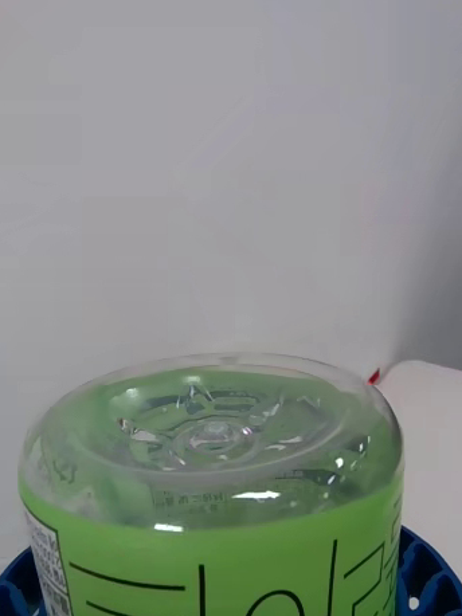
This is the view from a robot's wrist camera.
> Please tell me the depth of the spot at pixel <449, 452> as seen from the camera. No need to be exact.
Estimated at 675 millimetres.
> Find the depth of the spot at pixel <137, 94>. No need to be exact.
Estimated at 417 millimetres.
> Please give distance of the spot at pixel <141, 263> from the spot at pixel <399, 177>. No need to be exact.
That's roughly 462 millimetres.
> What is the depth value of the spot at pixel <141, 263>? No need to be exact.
Roughly 447 millimetres from the viewpoint.
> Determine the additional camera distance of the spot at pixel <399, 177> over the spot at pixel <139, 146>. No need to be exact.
329 millimetres farther.
